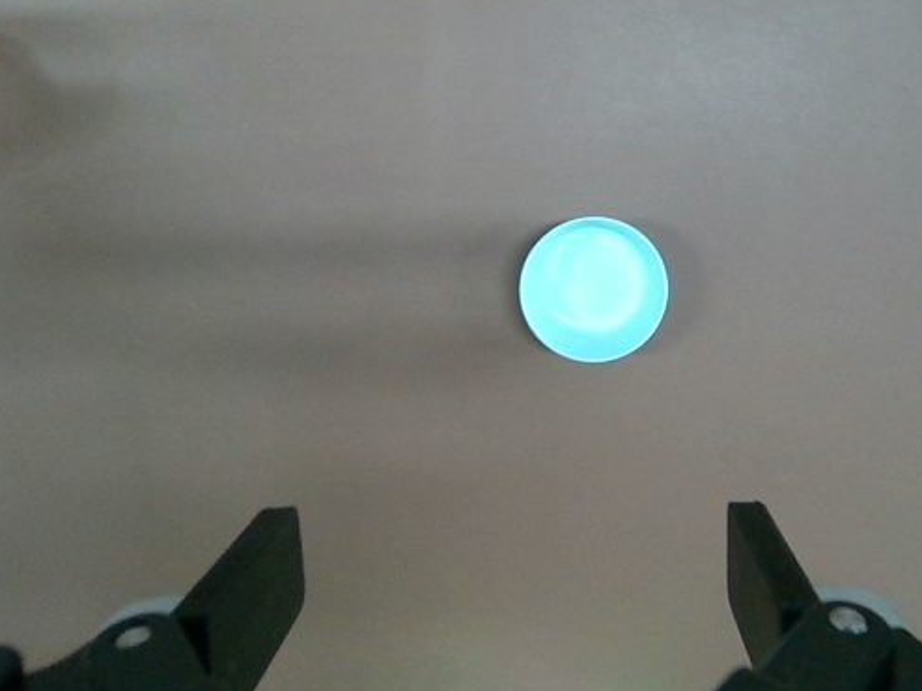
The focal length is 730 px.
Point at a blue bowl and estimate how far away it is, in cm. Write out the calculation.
Location: (594, 292)
Edges: (519, 290), (669, 290)
Span in pixels = 669 - 519 = 150 px
Real span ~ 12.5 cm
Depth = focal length * real span / span in pixels = 730 * 12.5 / 150 = 60.8 cm
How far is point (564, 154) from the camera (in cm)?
61.0
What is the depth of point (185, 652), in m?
0.101
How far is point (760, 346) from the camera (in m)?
0.635
